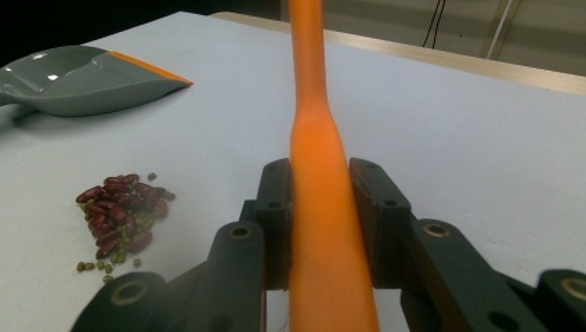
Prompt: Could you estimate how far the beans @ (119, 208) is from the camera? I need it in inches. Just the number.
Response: 7.6

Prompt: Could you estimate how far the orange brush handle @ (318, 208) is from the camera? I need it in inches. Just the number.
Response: 3.4

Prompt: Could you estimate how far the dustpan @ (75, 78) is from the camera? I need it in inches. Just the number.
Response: 14.4

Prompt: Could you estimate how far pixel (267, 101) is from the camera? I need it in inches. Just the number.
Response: 12.0

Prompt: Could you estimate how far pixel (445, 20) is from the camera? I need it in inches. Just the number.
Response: 48.0

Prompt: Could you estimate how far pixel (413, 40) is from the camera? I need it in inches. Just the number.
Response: 51.6

